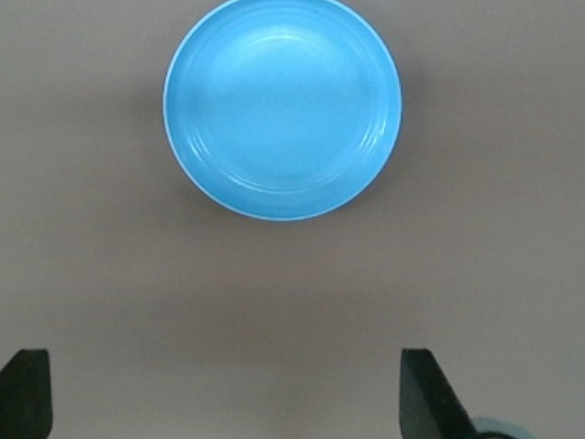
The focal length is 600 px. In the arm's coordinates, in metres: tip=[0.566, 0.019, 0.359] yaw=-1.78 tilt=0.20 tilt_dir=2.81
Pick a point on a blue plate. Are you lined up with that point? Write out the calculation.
Blue plate: at (284, 103)
Spot straight below the gripper: (261, 89)
Error right in the picture ≈ 0.020 m
Error up in the picture ≈ -0.012 m
Picture right, in the arm's axes = (cos(yaw), sin(yaw)) = (cos(-1.78), sin(-1.78)) = (-0.208, -0.978)
Picture up, in the arm's axes = (-sin(yaw), cos(yaw)) = (0.978, -0.208)
Move = error right × picture right + error up × picture up = 0.020 × (-0.208, -0.978) + (-0.012) × (0.978, -0.208) = (-0.016, -0.017) m
Target = tip + move = (0.566, 0.019) + (-0.016, -0.017) = (0.550, 0.002) m
Distance to move = √((-0.016)² + (-0.017)²) = 0.023 m
Lined up (within 0.02 m)? 0.023 ≥ 0.02, so no
